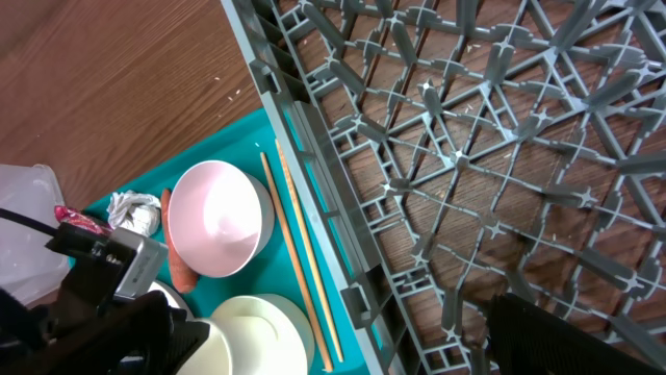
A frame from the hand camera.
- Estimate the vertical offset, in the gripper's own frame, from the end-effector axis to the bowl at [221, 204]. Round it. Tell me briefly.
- Shift 4 inches down.
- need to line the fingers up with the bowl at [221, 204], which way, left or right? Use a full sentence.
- In this image, the bowl at [221, 204] sits on the gripper's left.
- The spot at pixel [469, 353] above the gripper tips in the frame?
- No.
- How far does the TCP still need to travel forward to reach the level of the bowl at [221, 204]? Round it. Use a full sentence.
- Depth-wise, along the approach, the bowl at [221, 204] lies in front of the fingers by 10 inches.
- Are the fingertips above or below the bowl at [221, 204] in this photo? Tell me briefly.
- The fingertips appear below the bowl at [221, 204] in the photo.
